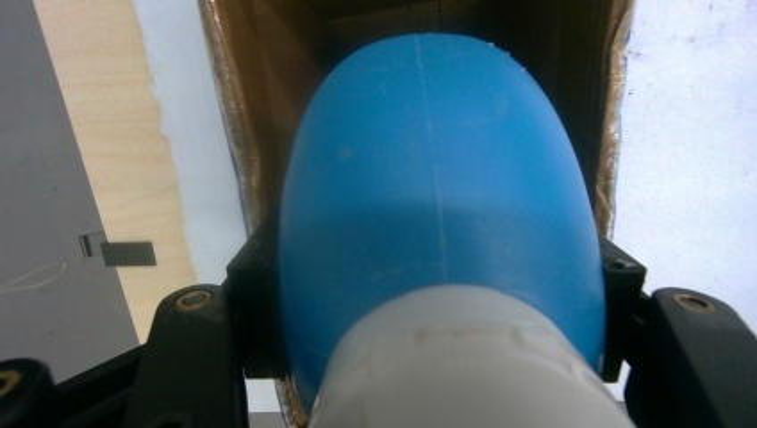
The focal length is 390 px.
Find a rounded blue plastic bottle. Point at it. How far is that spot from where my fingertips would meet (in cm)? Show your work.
Where the fingertips would meet: at (411, 240), depth: about 11.4 cm
Rounded blue plastic bottle: at (434, 191), depth: about 6.8 cm
Ahead = object depth - fingertip depth = 6.8 - 11.4 = -4.6 cm
Right of the fingertips: about 0.0 cm
Down from the fingertips: about -1.1 cm
Distance = sqrt(ahead^2 + right^2 + down^2) = sqrt((-4.6)^2 + 0.0^2 + (-1.1)^2) = 4.7 cm
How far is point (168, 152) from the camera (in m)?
0.290
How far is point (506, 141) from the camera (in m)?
0.071
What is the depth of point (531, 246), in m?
0.068
